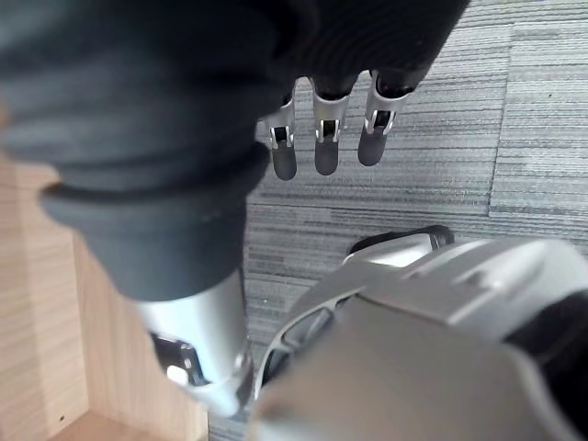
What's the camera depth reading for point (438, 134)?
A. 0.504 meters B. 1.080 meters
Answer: A
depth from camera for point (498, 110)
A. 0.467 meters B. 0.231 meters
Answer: A
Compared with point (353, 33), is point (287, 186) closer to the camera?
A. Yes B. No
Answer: B
